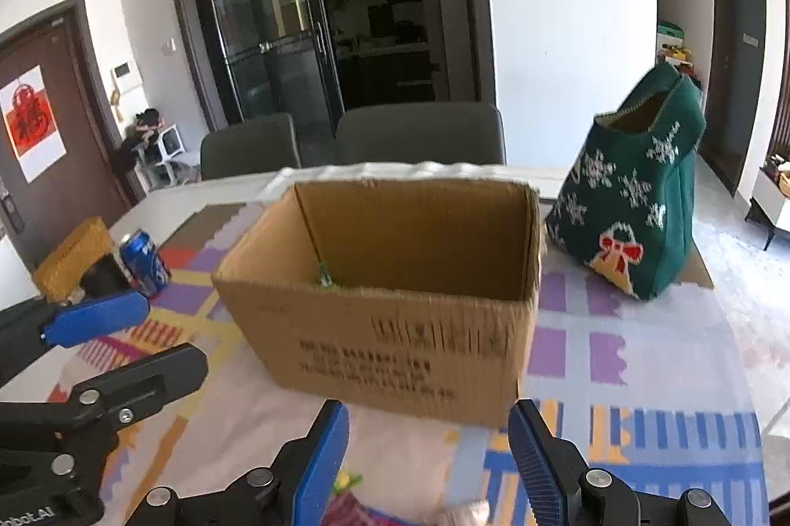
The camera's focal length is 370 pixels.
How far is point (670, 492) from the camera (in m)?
0.222
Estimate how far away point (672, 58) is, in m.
2.248
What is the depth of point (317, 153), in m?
1.705
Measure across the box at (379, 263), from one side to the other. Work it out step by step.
Real size ≈ 19.8 cm
Opposite edges: (357, 402), (393, 180)
Size in pixels = √((393 − 357)² + (402 − 180)²) = 225 px
